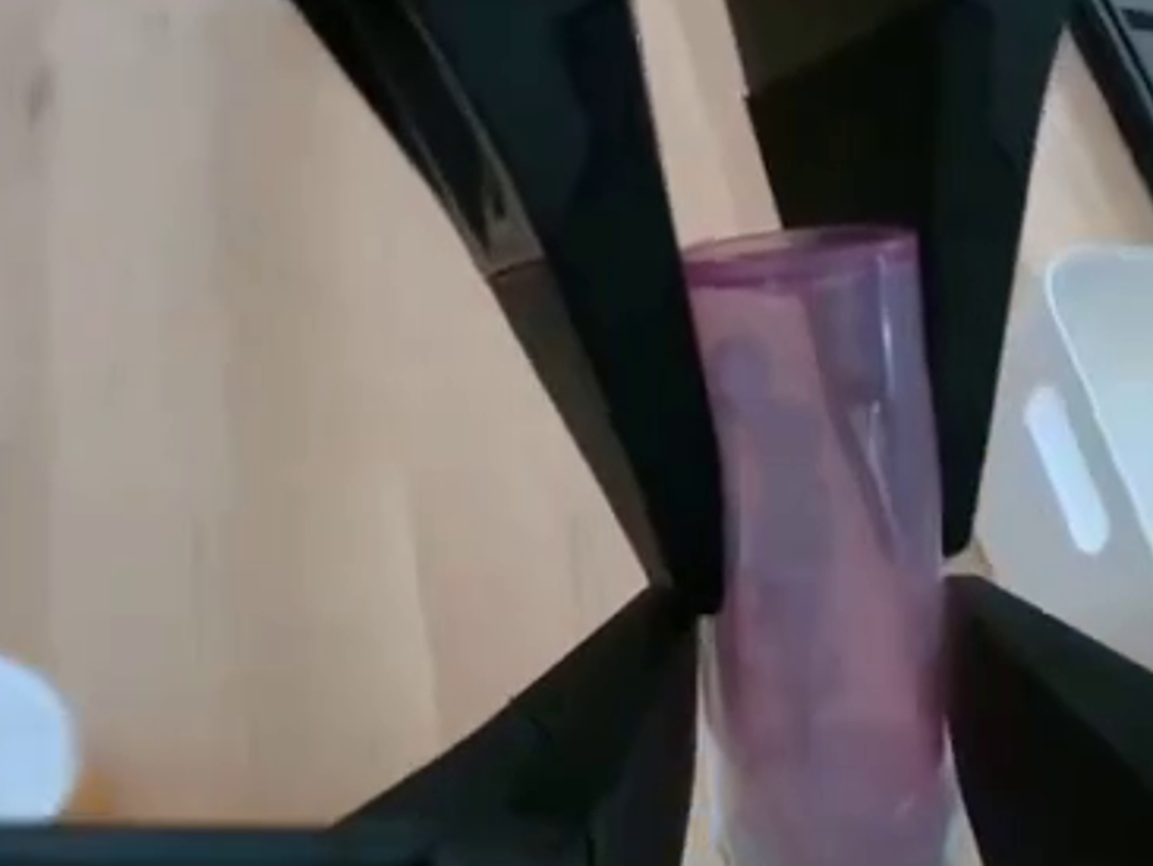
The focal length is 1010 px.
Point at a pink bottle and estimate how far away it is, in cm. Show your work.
Pixel: (836, 801)
Edge pixels: (728, 579), (941, 567)
Size in pixels = √((941 - 728)² + (579 - 567)²) = 213 px
Actual size ≈ 2.0 cm
Depth = focal length × actual size / size in pixels = 1010 × 2.0 / 213 = 9.5 cm
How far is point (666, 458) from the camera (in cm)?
8.9
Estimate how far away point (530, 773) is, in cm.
6.6
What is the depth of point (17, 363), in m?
0.292
